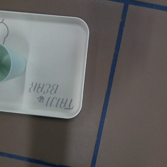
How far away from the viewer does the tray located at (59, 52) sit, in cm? 36.4 cm.
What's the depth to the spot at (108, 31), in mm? 356 mm.
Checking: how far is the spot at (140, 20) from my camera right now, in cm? 35.1 cm.
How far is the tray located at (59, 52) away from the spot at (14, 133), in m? 0.218 m.
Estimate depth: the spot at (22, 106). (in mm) 377 mm.
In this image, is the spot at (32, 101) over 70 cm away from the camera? No.
